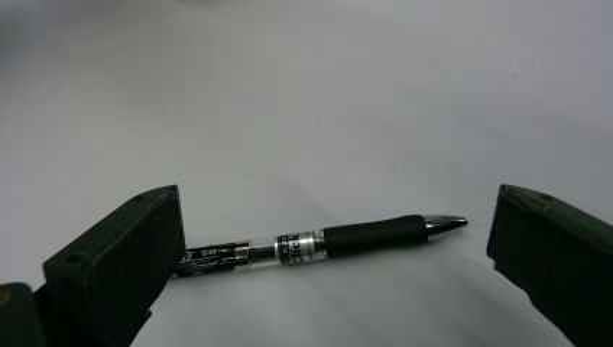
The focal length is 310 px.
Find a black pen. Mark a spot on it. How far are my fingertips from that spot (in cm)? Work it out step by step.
Where the fingertips would meet: pixel (330, 197), depth ≈ 11.2 cm
Black pen: pixel (334, 242), depth ≈ 12.1 cm
Ahead = object depth - fingertip depth = 12.1 - 11.2 = 0.9 cm
Right of the fingertips ≈ 0.2 cm
Down from the fingertips ≈ 1.8 cm
Distance = sqrt(ahead^2 + right^2 + down^2) = sqrt(0.9^2 + 0.2^2 + 1.8^2) = 2.0 cm
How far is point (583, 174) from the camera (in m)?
0.13
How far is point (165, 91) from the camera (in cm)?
19.5
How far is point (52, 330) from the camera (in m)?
0.06
